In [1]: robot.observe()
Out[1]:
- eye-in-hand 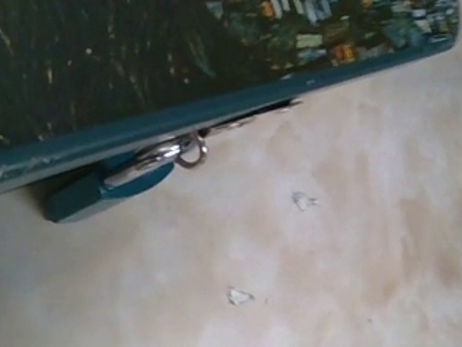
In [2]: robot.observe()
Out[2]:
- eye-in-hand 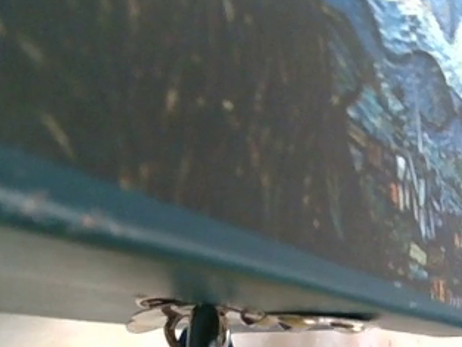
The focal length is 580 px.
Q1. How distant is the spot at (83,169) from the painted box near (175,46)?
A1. 0.6 inches

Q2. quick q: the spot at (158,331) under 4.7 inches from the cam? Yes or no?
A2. no

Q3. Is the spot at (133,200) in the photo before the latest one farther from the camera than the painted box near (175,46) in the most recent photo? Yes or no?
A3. yes

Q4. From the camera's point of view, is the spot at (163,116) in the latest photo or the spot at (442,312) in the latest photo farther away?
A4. the spot at (442,312) in the latest photo

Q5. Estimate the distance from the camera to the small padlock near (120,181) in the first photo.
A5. 5.0 inches

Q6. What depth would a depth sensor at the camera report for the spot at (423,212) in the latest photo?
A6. 3.4 inches

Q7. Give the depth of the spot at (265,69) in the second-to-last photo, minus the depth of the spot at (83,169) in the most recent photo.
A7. 2.4 inches

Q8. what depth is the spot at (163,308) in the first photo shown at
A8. 6.5 inches

